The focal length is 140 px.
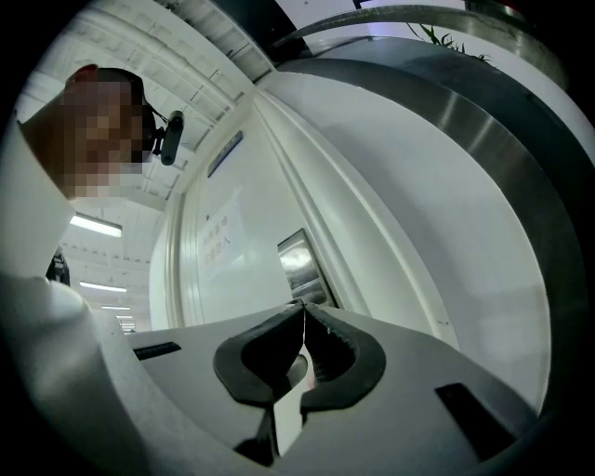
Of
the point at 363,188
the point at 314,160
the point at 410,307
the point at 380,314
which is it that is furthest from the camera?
the point at 314,160

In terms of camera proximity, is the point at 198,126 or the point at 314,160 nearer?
the point at 314,160

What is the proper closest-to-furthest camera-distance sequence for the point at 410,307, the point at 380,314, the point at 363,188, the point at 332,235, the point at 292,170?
the point at 410,307
the point at 380,314
the point at 363,188
the point at 332,235
the point at 292,170

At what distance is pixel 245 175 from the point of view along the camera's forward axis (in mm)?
441

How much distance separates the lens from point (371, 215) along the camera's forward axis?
16.3cm

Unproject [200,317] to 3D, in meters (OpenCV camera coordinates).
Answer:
(-0.364, 0.303, 0.417)

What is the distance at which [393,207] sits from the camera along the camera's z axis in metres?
0.176

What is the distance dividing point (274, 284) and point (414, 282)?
24.0cm

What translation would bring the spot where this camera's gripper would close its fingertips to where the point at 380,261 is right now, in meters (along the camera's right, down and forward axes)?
(0.105, -0.023, 0.045)

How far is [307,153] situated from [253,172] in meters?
0.237

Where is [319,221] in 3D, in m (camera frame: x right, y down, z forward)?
(0.034, -0.024, 0.222)

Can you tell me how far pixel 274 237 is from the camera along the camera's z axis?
1.009ft

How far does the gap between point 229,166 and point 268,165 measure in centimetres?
27.8

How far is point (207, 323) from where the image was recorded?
0.386 metres

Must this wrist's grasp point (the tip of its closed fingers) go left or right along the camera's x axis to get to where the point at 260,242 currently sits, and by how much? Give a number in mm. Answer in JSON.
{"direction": "left", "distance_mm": 82}

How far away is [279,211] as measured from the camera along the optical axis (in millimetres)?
317

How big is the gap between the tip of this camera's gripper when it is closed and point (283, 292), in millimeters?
170

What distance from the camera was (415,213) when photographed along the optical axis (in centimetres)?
15.9

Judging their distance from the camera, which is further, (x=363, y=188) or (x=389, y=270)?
(x=363, y=188)

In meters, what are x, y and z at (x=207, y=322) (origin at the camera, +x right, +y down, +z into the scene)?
(-0.308, 0.293, 0.386)

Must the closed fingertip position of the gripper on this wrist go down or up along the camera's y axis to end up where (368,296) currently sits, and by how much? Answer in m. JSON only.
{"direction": "down", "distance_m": 0.022}

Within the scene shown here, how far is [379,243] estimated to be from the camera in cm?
15.4

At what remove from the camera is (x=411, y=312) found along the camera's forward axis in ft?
0.391

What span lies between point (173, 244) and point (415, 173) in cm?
103.8

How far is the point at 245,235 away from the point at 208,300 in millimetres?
275

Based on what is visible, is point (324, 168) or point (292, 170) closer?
point (324, 168)

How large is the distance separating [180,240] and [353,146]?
0.925 meters
